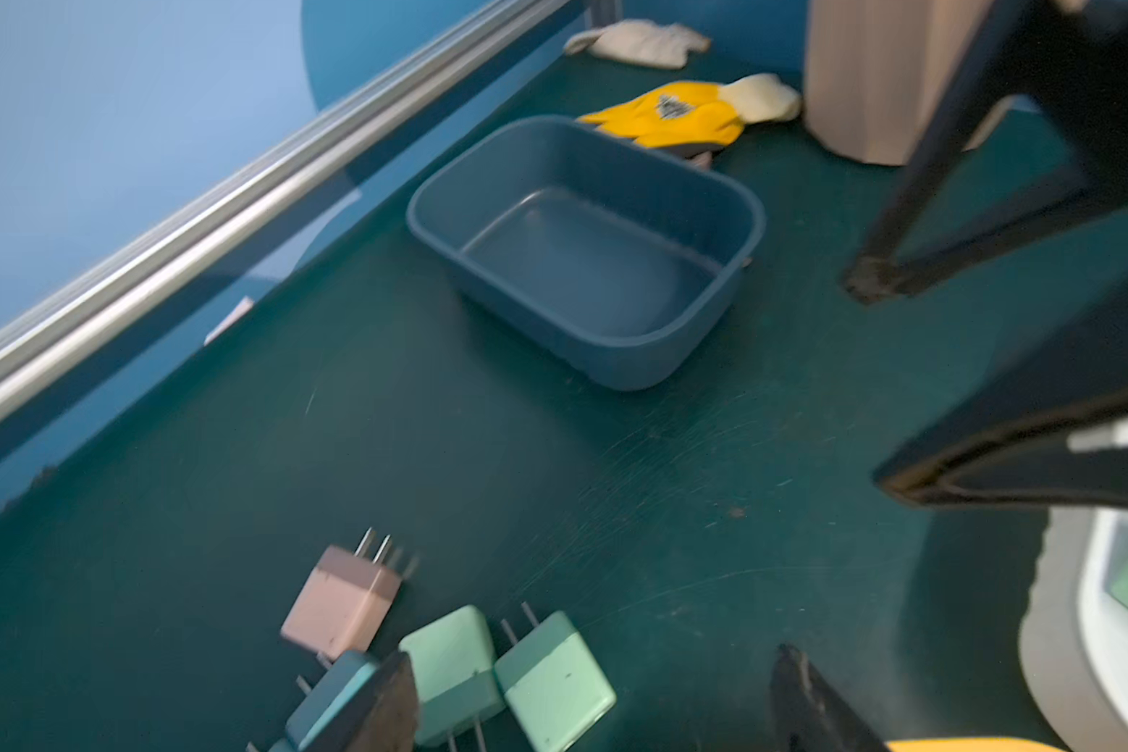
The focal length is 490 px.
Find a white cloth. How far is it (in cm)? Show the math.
Pixel: (636, 42)
Opposite edges: (577, 34), (705, 50)
Span in pixels = √((705 − 577)² + (50 − 34)²) = 129 px
Physical span ≈ 14.7 cm
Depth = focal length × physical span / span in pixels = 490 × 14.7 / 129 = 55.8 cm
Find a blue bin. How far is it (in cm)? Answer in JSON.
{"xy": [598, 241], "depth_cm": 39.4}
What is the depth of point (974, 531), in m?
0.253
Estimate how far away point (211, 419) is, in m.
0.342
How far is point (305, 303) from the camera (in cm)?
39.5
